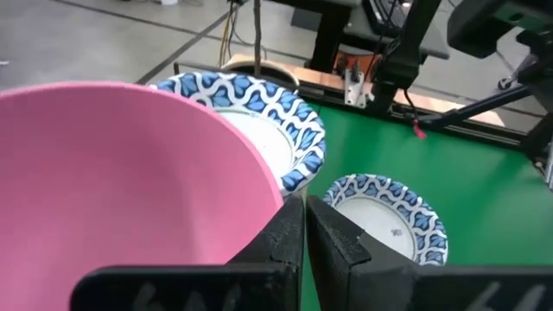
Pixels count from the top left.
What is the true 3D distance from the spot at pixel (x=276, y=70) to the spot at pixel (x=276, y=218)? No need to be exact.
Close to 43 cm.
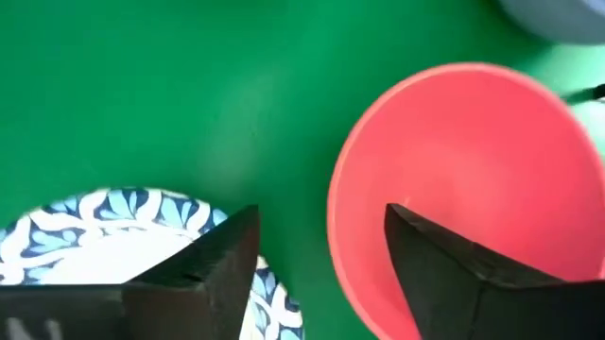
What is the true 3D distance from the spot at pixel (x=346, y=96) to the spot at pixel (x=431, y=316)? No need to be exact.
Close to 16 cm.
